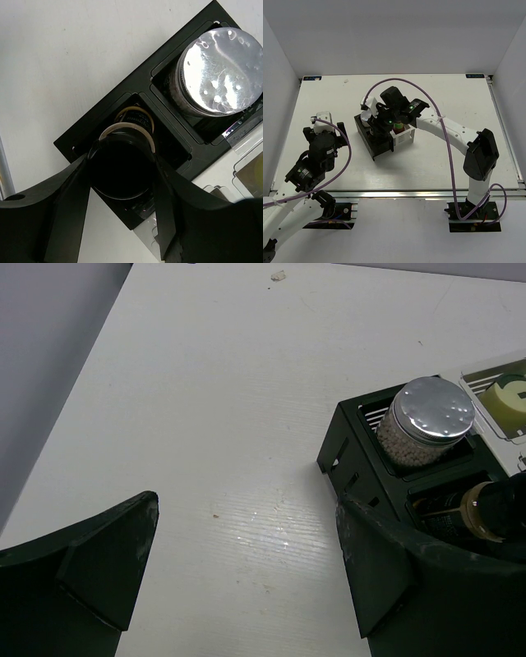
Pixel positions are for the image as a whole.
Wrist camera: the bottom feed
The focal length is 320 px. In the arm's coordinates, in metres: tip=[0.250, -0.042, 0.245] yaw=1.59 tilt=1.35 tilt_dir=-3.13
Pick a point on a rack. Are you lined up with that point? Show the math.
Rack: pixel (345, 440)
Where the gripper would land, going straight down: (246, 572)
Gap right in the image: about 0.092 m
Gap up in the image: about 0.104 m
Image right, in the arm's axes = (cos(yaw), sin(yaw)) = (cos(1.59), sin(1.59)) = (-0.019, 1.000)
Image up, in the arm's axes = (-sin(yaw), cos(yaw)) = (-1.000, -0.019)
Move = gap right * image right + gap up * image up = 0.092 * (-0.019, 1.000) + 0.104 * (-1.000, -0.019) = (-0.106, 0.090) m
Goal = tip + move = (0.250, -0.042) + (-0.106, 0.090) = (0.144, 0.048) m
Length of the move = sqrt((-0.106)^2 + 0.090^2) = 0.139 m
Lined up (within 0.02 m)? 0.139 >= 0.02, so no
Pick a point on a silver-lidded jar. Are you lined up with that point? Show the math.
Silver-lidded jar: pixel (428, 417)
Where the gripper would land, going straight down: (246, 572)
Gap right in the image: about 0.134 m
Gap up in the image: about 0.085 m
Image right, in the arm's axes = (cos(yaw), sin(yaw)) = (cos(1.59), sin(1.59)) = (-0.019, 1.000)
Image up, in the arm's axes = (-sin(yaw), cos(yaw)) = (-1.000, -0.019)
Move = gap right * image right + gap up * image up = 0.134 * (-0.019, 1.000) + 0.085 * (-1.000, -0.019) = (-0.088, 0.132) m
Goal = tip + move = (0.250, -0.042) + (-0.088, 0.132) = (0.162, 0.090) m
Length of the move = sqrt((-0.088)^2 + 0.132^2) = 0.159 m
Lined up (within 0.02 m)? 0.159 >= 0.02, so no
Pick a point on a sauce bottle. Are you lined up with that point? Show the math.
Sauce bottle: pixel (506, 398)
Where the gripper would land, going straight down: (246, 572)
Gap right in the image: about 0.238 m
Gap up in the image: about 0.133 m
Image right, in the arm's axes = (cos(yaw), sin(yaw)) = (cos(1.59), sin(1.59)) = (-0.019, 1.000)
Image up, in the arm's axes = (-sin(yaw), cos(yaw)) = (-1.000, -0.019)
Move = gap right * image right + gap up * image up = 0.238 * (-0.019, 1.000) + 0.133 * (-1.000, -0.019) = (-0.138, 0.235) m
Goal = tip + move = (0.250, -0.042) + (-0.138, 0.235) = (0.112, 0.193) m
Length of the move = sqrt((-0.138)^2 + 0.235^2) = 0.273 m
Lined up (within 0.02 m)? 0.273 >= 0.02, so no
